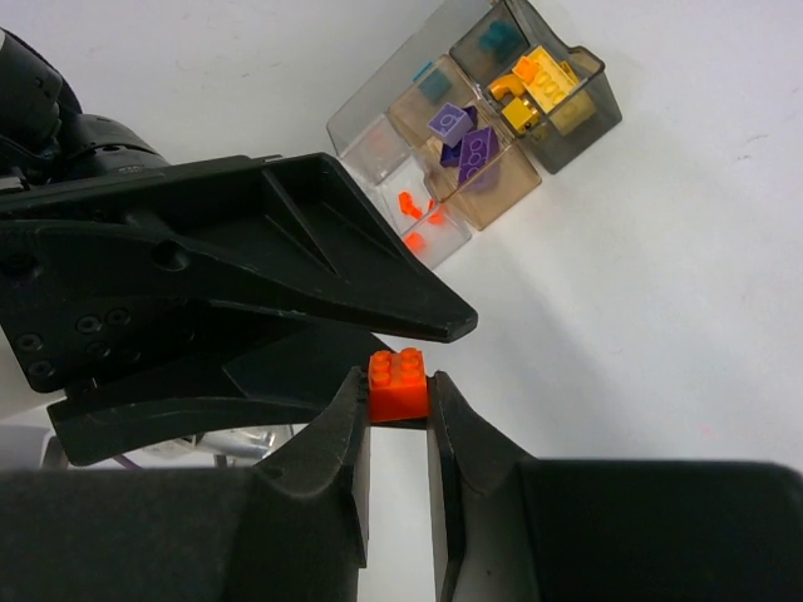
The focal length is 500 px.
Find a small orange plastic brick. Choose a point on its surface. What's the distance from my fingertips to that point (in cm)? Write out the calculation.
Where the fingertips would meet: pixel (400, 382), depth: about 14.9 cm
Small orange plastic brick: pixel (397, 375), depth: about 13.3 cm
Ahead = object depth - fingertip depth = 13.3 - 14.9 = -1.6 cm
Right of the fingertips: about -0.1 cm
Down from the fingertips: about -0.4 cm
Distance = sqrt(ahead^2 + right^2 + down^2) = sqrt((-1.6)^2 + (-0.1)^2 + (-0.4)^2) = 1.7 cm
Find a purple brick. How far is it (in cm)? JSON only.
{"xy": [449, 124], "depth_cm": 48.1}
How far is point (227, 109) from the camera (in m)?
0.637
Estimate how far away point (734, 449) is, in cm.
28.9
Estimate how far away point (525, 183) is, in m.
0.431
